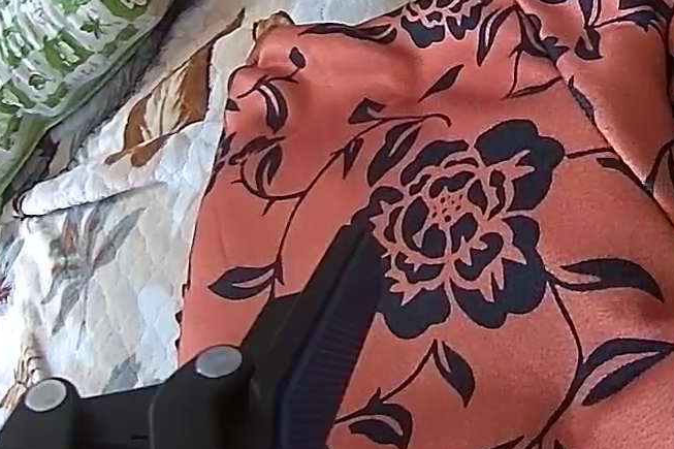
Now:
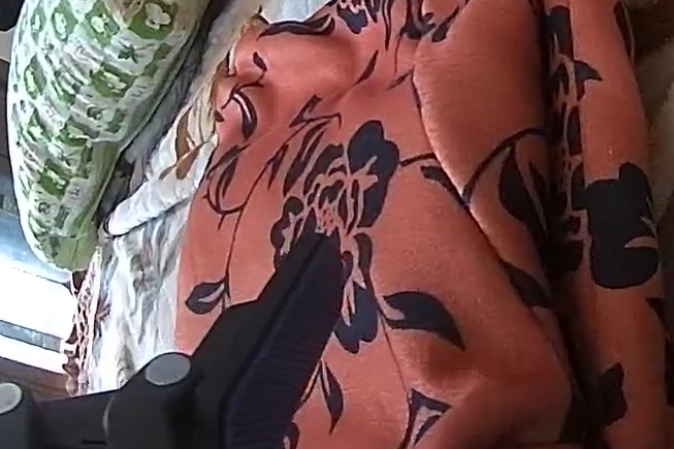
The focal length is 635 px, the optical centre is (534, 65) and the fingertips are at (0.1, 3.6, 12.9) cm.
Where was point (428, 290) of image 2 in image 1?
[623, 256]
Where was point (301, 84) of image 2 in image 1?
[346, 86]
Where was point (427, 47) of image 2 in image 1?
[579, 63]
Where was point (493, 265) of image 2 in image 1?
out of view
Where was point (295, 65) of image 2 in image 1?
[341, 67]
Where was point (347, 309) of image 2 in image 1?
[490, 286]
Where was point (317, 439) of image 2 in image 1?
[444, 415]
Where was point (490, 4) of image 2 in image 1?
[635, 37]
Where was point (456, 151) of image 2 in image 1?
[631, 148]
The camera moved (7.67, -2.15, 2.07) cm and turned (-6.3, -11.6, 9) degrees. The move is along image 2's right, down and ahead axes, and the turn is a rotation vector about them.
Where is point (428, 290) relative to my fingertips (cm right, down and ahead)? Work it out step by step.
Same point in image 1: (623, 256)
Lens distortion: large, but it has little effect on this depth
With the camera's turn undone = (623, 256) rotated by (6.3, 11.6, -9) degrees = (780, 163)
Parallax in x = 780 - 428 = 352 px
Pixels from centre = 780 - 534 = 246 px
Depth = (focal length × move right - pixels from centre × move ahead) / parallax = (635 × 7.67 - 246 × 2.07) / 352 = (4870.45 - 509.22) / 352 = 4361.23 / 352 = 12.4 cm
Right of the camera ≈ -2.2 cm
Down from the camera ≈ 4.6 cm
Offset = (right, down, depth) - fingertips = (-2.2, 4.6, 12.4) - (0.1, 3.6, 12.9) = (-2.3, 1.0, -0.5) cm
Between the fingers? maybe
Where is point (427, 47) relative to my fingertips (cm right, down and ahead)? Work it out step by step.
Same point in image 1: (579, 63)
Lens distortion: small
With the camera's turn undone = (579, 63) rotated by (6.3, 11.6, -9) degrees = (706, -26)
Parallax in x = 706 - 427 = 279 px
Pixels from centre = 706 - 534 = 172 px
Depth = (focal length × move right - pixels from centre × move ahead) / parallax = (635 × 7.67 - 172 × 2.07) / 279 = (4870.45 - 356.04) / 279 = 4514.41 / 279 = 16.2 cm
Right of the camera = (x - centre x) × depth / focal length = (427 - 534) × 16.2 / 635 = -2.7 cm
Down from the camera = (y - centre y) × depth / focal length = (47 - 65) × 16.2 / 635 = -0.5 cm
Offset = (right, down, depth) - fingertips = (-2.7, -0.5, 16.2) - (0.1, 3.6, 12.9) = (-2.8, -4.1, 3.3) cm
Between the fingers? no
